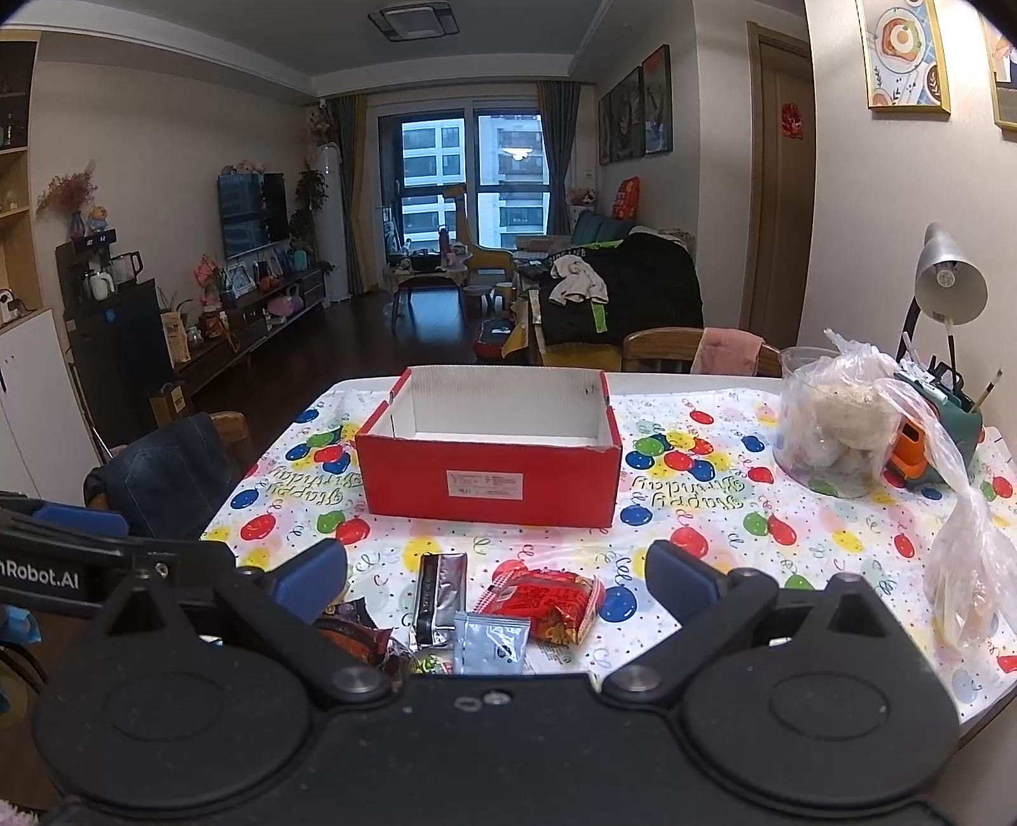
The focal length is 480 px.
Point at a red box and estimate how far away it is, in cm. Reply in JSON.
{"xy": [517, 445], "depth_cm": 47.1}
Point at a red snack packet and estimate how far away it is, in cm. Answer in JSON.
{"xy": [559, 603], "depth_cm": 36.2}
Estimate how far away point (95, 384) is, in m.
1.785
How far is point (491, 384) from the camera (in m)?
0.676
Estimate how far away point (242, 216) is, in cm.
324.3
